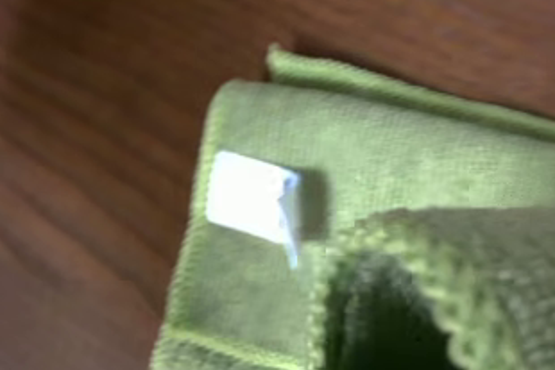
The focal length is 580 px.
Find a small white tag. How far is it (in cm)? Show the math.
Location: (253, 188)
Edges: (207, 193), (298, 220)
Apparent size = √((298 - 207)² + (220 - 193)²) = 95 px
Physical size ≈ 2.9 cm
Depth = focal length · physical size / apparent size = 580 · 2.9 / 95 = 17.7 cm
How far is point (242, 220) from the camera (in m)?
0.17
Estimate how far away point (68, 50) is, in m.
0.21
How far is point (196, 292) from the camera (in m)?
0.17
